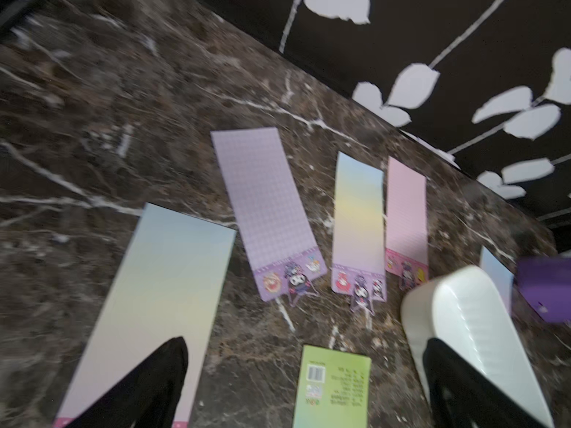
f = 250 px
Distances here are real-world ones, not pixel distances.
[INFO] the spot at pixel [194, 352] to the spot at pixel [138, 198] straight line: 156 mm
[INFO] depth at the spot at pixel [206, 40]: 364 mm
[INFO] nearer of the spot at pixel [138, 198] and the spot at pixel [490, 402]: the spot at pixel [490, 402]
